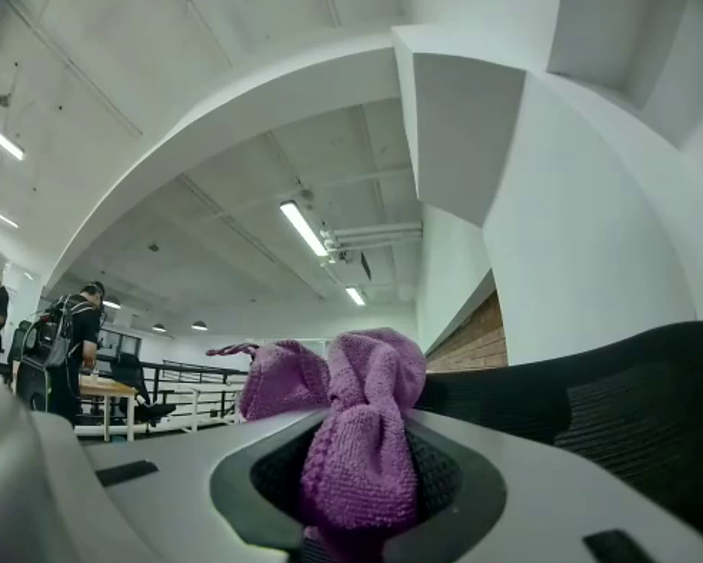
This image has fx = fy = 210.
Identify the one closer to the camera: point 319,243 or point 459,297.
point 459,297

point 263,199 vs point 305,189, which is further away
point 263,199

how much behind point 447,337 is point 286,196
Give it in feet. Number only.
1.6

